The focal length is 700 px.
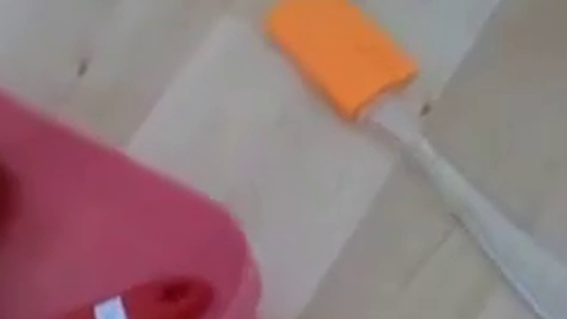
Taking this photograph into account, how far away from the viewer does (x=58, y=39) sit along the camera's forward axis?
30.5 cm

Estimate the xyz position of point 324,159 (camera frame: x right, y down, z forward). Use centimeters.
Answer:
(1.4, 0.1, 25.9)

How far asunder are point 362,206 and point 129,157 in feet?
0.305

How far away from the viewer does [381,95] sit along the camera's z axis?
0.266 m

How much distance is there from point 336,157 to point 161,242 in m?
0.071

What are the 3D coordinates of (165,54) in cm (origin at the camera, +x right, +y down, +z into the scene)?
(-5.0, -4.3, 29.1)

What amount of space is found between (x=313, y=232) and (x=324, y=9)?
92 millimetres

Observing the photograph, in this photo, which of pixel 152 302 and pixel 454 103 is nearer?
pixel 152 302

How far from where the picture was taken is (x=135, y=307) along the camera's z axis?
22.8cm

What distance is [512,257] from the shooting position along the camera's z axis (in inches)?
9.17

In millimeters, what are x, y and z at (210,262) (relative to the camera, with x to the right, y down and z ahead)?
(-26, 36, 243)

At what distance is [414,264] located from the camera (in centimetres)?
23.7

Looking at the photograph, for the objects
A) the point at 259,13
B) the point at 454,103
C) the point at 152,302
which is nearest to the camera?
the point at 152,302

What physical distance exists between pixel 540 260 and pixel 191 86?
144 mm

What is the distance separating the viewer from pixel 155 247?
0.818 feet

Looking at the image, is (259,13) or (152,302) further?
(259,13)

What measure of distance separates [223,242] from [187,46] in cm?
9.2

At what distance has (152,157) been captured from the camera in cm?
27.0

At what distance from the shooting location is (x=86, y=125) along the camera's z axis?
11.12 inches

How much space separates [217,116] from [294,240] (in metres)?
0.061

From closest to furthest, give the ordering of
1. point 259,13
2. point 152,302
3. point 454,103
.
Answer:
point 152,302 → point 454,103 → point 259,13

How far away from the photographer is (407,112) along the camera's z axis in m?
0.262
